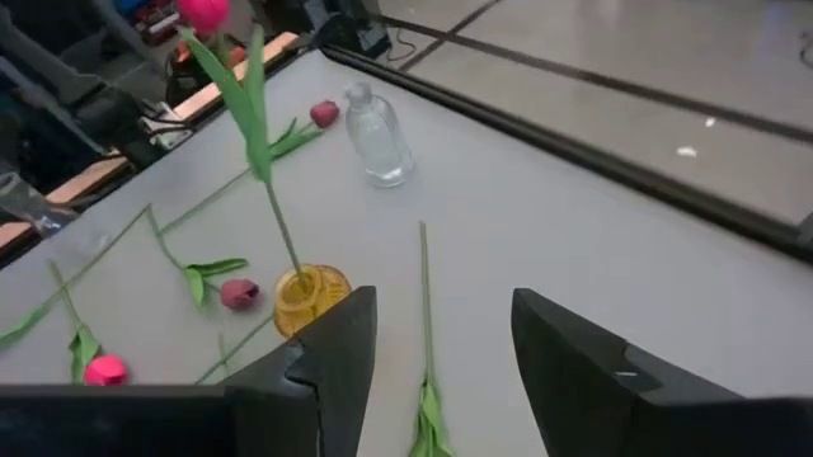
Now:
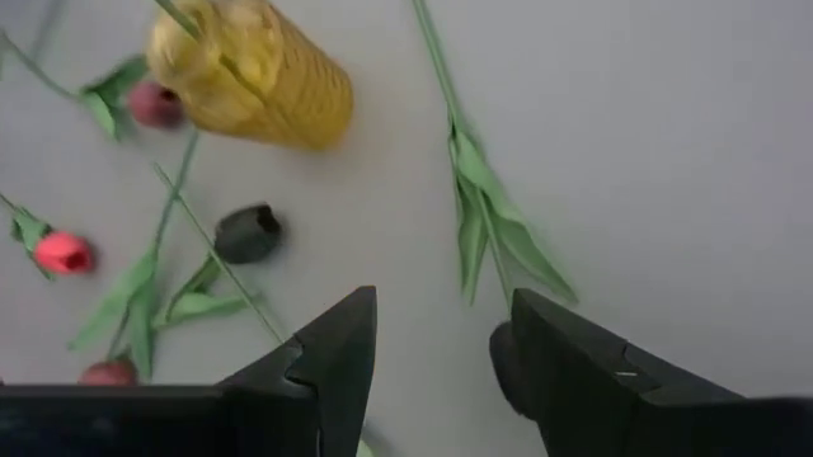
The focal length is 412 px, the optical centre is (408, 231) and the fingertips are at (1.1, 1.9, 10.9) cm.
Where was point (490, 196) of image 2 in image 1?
[436, 433]
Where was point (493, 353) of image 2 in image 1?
out of view
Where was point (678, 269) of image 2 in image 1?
out of view
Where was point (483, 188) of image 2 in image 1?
[434, 426]
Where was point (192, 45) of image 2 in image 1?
[302, 292]
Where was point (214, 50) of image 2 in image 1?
[311, 301]
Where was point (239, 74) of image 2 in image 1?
[318, 314]
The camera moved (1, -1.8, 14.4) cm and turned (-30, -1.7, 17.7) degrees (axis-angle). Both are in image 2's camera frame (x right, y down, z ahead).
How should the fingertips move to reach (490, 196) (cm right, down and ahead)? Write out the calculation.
Match in image 1: (436, 433)
Lens distortion: small
Corrected for the turn = (436, 433) rotated by (30, 1.7, -17.7) degrees = (468, 189)
Shift in x = 468 − 490 = -22 px
Pixels from centre = 468 − 408 = 60 px
Depth = (focal length × move right − pixels from centre × move ahead) / shift = (412 × 1 − 60 × 14.4) / (-22) = (412 − 864) / (-22) = -452 / (-22) = 20.5 cm
Right of the camera = (x − centre x) × depth / focal length = (490 − 408) × 20.5 / 412 = 4.1 cm
Down from the camera = (y − centre y) × depth / focal length = (196 − 231) × 20.5 / 412 = -1.7 cm
Offset = (right, down, depth) − fingertips = (4.1, -1.7, 20.5) − (1.1, 1.9, 10.9) = (3.0, -3.6, 9.6) cm
Between the fingers? no
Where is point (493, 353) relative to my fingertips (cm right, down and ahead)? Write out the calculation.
Match in image 1: out of view, so can't triangulate
Depth by eye ≈ 20.2 cm
Right of the camera = (x − centre x) × depth / focal length = (493 − 408) × 20.2 / 412 = 4.2 cm
Down from the camera = (y − centre y) × depth / focal length = (353 − 231) × 20.2 / 412 = 6.0 cm
Offset = (right, down, depth) − fingertips = (4.2, 6.0, 20.2) − (1.1, 1.9, 10.9) = (3.1, 4.1, 9.3) cm
Between the fingers? no
